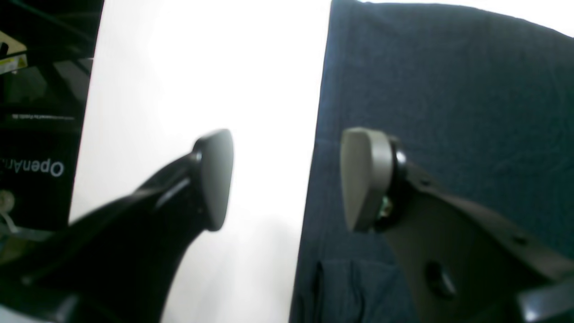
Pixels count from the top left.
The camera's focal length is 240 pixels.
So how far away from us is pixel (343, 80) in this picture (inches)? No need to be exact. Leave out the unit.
9
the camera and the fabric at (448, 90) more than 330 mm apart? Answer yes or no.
No.
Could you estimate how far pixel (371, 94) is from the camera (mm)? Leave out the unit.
231
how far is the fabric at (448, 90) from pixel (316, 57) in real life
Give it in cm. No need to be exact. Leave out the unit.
13
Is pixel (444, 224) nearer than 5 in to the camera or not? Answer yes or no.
Yes.
